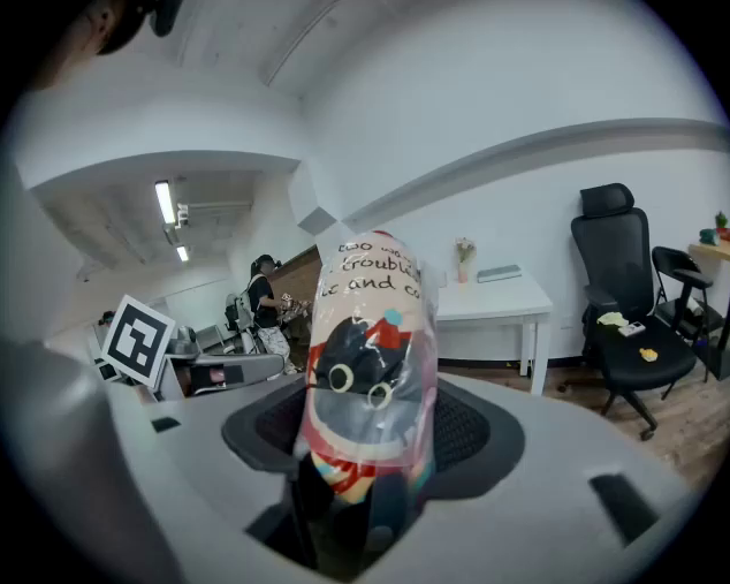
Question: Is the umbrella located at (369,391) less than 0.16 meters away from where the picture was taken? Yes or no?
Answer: yes

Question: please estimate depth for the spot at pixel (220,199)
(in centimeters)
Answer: around 251.8 centimeters

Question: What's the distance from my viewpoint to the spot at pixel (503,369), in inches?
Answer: around 41.6 inches

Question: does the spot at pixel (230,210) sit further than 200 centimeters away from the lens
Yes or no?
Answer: yes

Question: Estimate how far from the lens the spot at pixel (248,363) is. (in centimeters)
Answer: around 15.3 centimeters

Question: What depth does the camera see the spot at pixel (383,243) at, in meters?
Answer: around 0.103 meters

